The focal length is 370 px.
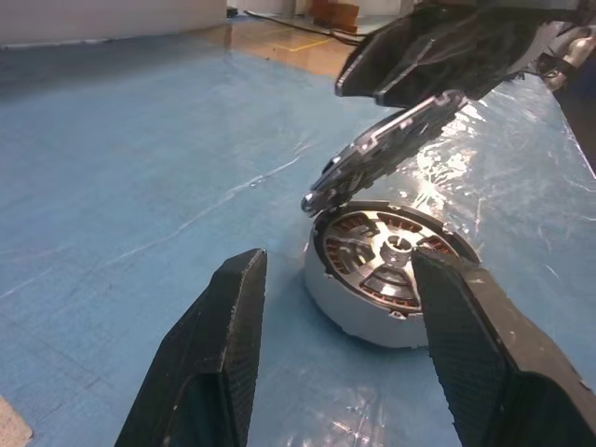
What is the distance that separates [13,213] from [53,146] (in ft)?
0.318

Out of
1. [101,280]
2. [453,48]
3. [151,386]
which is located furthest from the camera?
[101,280]

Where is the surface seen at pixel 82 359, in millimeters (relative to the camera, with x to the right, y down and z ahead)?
(-97, 59, 157)

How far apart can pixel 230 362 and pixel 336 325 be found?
13.0 cm

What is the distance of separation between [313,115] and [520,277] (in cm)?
29.0

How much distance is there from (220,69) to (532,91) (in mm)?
631

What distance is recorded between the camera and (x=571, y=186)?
374mm

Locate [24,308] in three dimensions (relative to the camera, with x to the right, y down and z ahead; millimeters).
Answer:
(-135, 40, 173)

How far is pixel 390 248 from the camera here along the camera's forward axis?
0.189 meters

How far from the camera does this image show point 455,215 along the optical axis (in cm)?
29.6

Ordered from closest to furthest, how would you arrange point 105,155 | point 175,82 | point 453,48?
point 453,48
point 105,155
point 175,82

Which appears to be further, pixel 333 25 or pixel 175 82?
pixel 333 25

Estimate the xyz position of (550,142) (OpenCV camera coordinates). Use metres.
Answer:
(0.337, -0.115, 0.491)

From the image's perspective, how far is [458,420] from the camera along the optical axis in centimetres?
7.6

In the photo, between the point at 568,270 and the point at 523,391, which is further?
the point at 568,270

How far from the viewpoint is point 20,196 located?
242 mm

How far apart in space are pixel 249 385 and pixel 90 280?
5.93 inches

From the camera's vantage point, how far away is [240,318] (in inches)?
2.94

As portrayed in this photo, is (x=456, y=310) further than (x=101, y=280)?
No

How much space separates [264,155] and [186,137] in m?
0.078

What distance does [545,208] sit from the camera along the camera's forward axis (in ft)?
1.075

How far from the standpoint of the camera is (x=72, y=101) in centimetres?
37.6

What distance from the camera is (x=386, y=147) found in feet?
0.550
